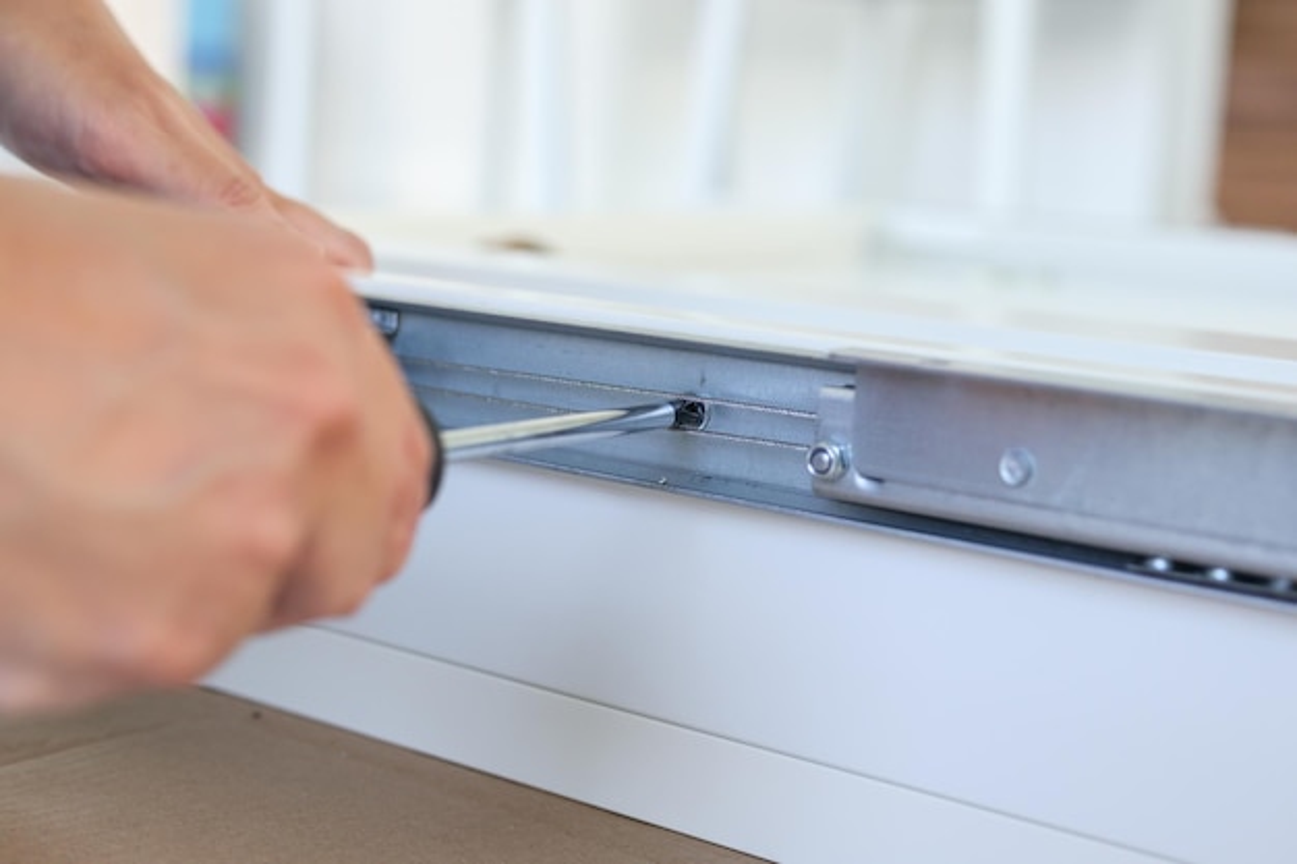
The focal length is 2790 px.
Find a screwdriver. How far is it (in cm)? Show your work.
Location: (556, 432)
Edges: (438, 448), (705, 409)
Size in the image = sqrt((705 - 438)^2 + (448 - 409)^2) = 270 px
Actual size ≈ 6.2 cm
Depth = focal length * actual size / size in the image = 2790 * 6.2 / 270 = 64.1 cm
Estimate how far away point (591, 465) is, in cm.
74.3
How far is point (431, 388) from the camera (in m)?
0.780
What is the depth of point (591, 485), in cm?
75.0
